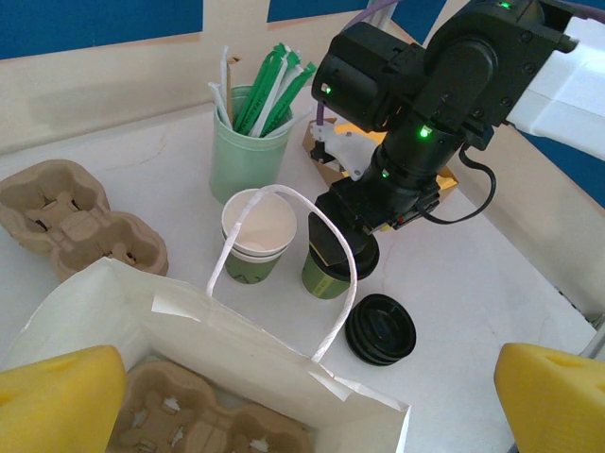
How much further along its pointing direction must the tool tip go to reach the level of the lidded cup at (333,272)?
Approx. 30.6 centimetres.
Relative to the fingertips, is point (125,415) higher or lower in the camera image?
Point (125,415) is lower in the camera image.
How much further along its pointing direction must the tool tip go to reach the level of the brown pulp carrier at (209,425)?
Approx. 18.3 centimetres.
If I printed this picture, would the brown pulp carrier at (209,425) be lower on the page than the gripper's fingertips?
Yes.
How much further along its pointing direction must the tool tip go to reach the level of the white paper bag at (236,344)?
Approx. 14.6 centimetres.
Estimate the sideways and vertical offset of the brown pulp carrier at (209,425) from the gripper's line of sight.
You'd go 9.9 centimetres left and 27.7 centimetres down.
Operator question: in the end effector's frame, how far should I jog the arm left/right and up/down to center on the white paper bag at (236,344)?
It's 5.3 centimetres left and 13.2 centimetres down.
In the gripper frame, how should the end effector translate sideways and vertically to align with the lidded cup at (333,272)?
Move 3.2 centimetres right and 17.0 centimetres down.
